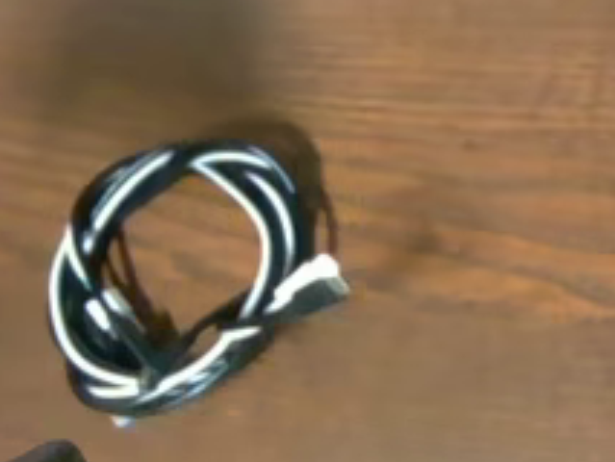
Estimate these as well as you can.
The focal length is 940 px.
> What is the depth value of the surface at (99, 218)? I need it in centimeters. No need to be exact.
Approx. 45 centimeters.
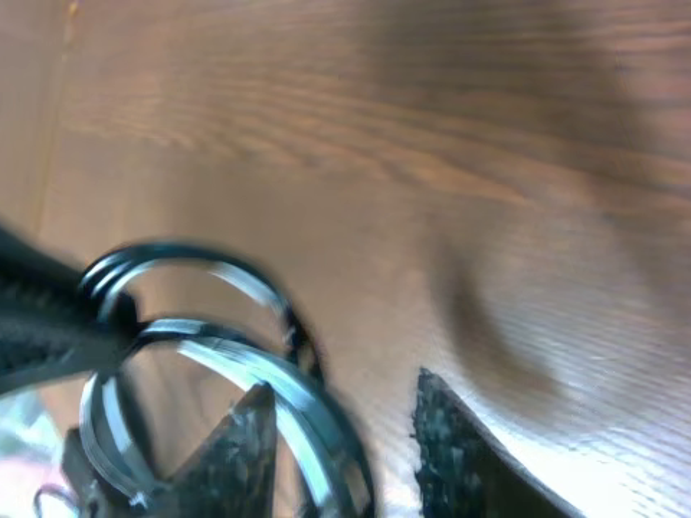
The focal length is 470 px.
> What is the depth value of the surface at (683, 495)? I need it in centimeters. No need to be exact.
Approx. 19 centimeters.
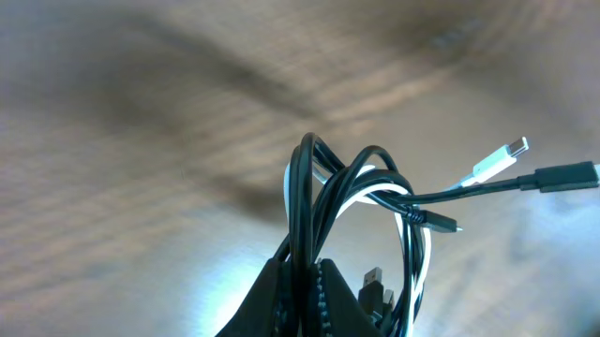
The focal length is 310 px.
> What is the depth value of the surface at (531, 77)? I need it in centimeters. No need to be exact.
Approx. 38 centimeters.
